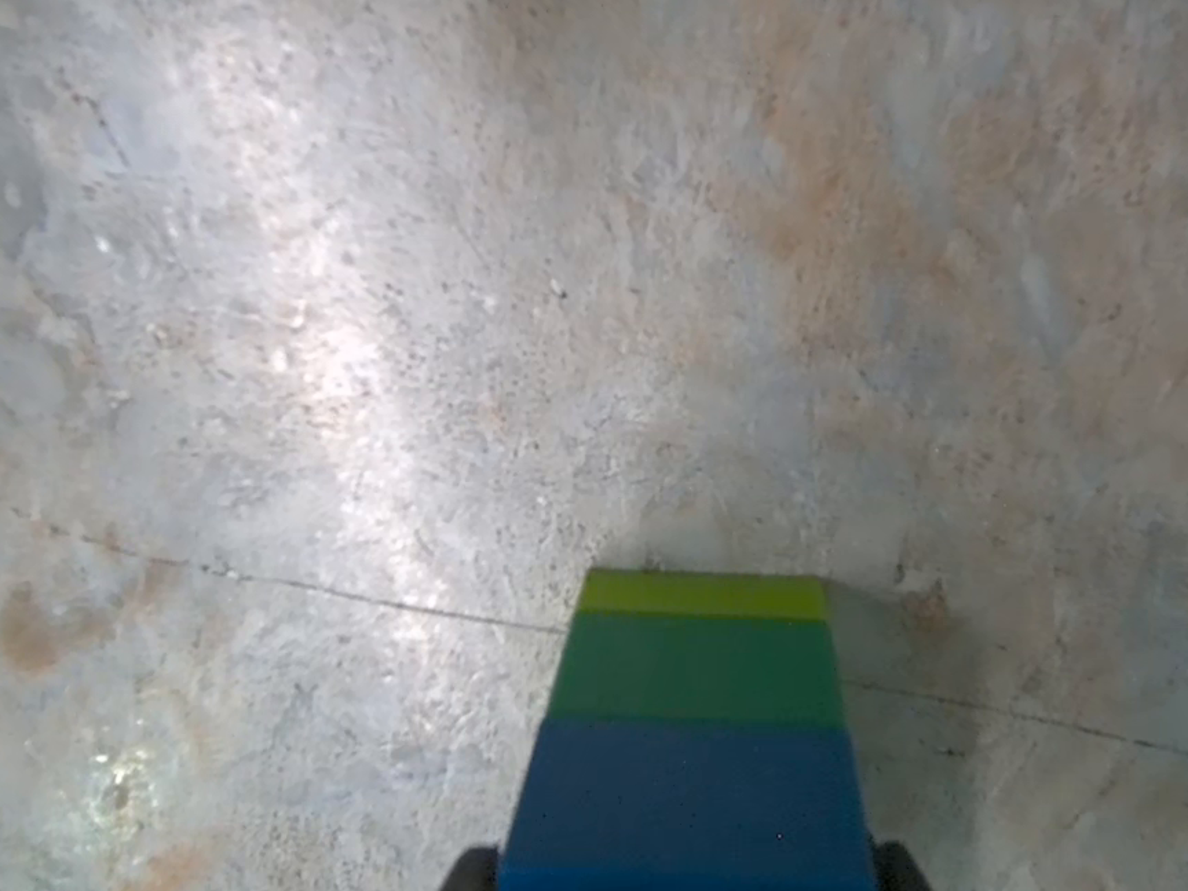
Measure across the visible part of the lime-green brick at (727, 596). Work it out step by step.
Physical size: about 3.1 cm
Edges: (582, 591), (826, 601)
Size in pixels = sqrt((826 - 582)^2 + (601 - 591)^2) = 244 px
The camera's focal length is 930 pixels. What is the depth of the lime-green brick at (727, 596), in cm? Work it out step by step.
Distance from the camera = focal length * physical size / size in pixels = 930 * 3.1 / 244 = 11.8 cm
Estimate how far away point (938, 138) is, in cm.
10.2
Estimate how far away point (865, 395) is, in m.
0.111
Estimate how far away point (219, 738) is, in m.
0.130
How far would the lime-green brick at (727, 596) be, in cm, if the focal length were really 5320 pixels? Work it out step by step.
Distance from the camera = focal length * physical size / size in pixels = 5320 * 3.1 / 244 = 67.6 cm
